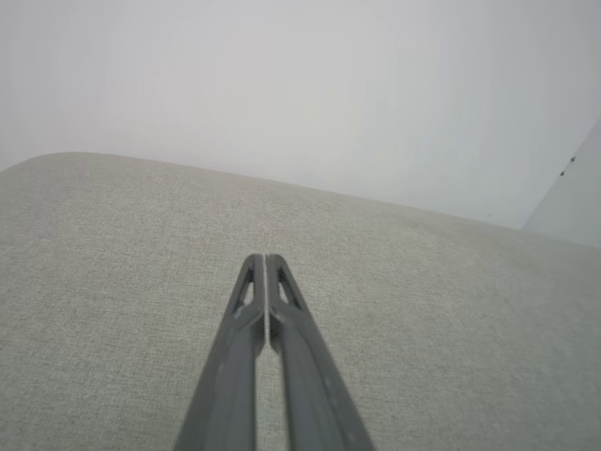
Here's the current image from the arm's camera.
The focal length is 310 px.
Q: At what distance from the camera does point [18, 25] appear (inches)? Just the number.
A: 17.8
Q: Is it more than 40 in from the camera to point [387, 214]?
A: No
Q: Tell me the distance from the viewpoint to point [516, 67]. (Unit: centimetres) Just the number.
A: 60.4
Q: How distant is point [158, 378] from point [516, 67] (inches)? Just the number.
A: 29.8
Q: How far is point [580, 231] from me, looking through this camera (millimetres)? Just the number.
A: 848
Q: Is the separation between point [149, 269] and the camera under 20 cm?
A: No
